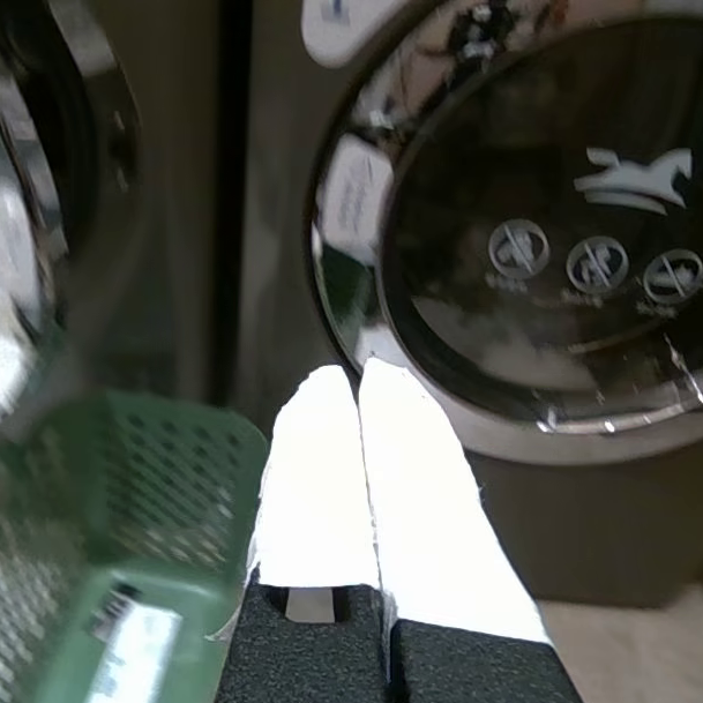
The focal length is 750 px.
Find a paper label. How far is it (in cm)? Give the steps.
Pixel: (360, 171)
Edge pixels: (342, 252), (366, 143)
Apparent size = √((366 - 342)² + (252 - 143)²) = 112 px
Real size ≈ 10.5 cm
Distance from the camera = focal length · real size / apparent size = 750 · 10.5 / 112 = 70.3 cm
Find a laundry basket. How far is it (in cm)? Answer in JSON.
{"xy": [88, 596], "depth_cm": 100.7}
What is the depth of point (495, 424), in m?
0.823
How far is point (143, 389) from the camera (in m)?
0.921
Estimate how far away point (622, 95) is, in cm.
59.7
